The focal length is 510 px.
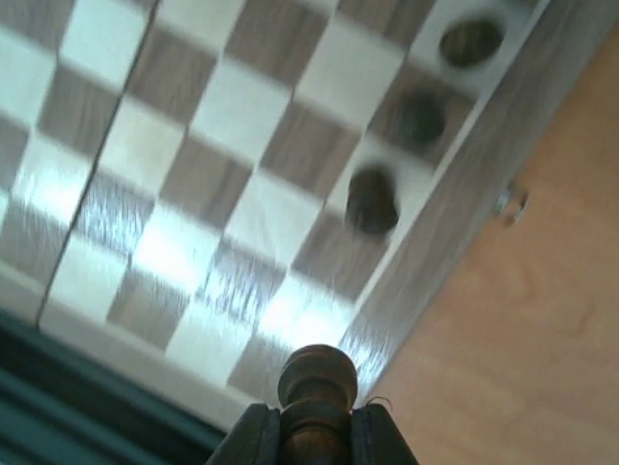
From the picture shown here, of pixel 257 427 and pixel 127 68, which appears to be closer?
pixel 257 427

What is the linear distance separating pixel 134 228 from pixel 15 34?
0.09 metres

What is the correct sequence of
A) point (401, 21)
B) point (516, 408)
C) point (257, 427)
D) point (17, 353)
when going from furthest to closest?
point (17, 353) > point (516, 408) > point (401, 21) > point (257, 427)

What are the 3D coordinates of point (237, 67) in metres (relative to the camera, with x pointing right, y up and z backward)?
(-0.026, 0.060, -0.190)

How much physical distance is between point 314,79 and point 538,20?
0.257 feet

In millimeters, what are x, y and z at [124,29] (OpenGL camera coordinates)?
(-68, 75, -191)

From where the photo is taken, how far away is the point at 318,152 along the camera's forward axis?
0.636ft

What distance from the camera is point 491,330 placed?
0.23 metres

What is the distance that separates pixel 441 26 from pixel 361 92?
35 mm

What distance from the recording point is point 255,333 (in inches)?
8.48

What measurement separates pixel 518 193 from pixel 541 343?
7.4cm

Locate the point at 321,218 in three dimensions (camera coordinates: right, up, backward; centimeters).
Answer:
(0.5, 0.5, -20.0)

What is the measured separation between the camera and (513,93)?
181 mm

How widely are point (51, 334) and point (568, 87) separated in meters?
0.23

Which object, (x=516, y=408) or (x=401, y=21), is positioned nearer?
(x=401, y=21)

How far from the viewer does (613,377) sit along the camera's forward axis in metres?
0.23

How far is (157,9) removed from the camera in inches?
7.39

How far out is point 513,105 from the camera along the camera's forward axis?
18.1 cm

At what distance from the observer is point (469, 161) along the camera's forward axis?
0.19m

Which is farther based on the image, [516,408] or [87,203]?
[516,408]

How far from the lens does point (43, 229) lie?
21.5cm

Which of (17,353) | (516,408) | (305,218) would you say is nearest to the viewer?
(305,218)

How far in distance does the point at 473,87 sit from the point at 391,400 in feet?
0.48
